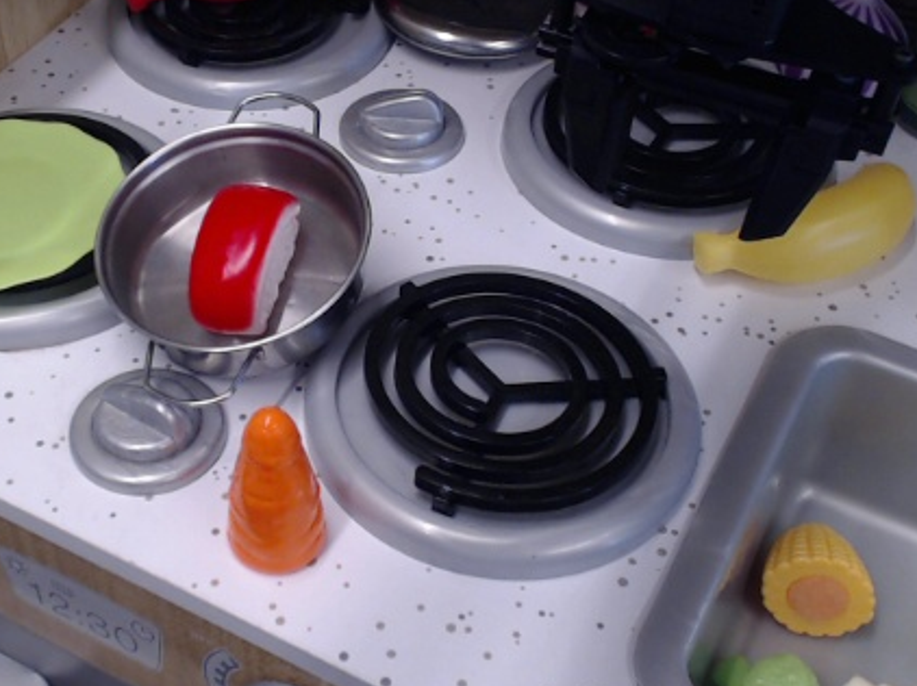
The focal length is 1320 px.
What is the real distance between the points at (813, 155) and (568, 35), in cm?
7.5
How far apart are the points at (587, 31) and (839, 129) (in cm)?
7.4
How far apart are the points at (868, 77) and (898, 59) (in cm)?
1.0
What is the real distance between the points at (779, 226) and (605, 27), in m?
0.08
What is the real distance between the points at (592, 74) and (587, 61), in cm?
0.4
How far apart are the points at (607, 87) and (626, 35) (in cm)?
1.6
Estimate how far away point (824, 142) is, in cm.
35.5
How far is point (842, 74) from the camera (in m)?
0.36
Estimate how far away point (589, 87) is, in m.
0.38
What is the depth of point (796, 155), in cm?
36.2
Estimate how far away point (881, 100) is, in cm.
35.1
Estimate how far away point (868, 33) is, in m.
0.35
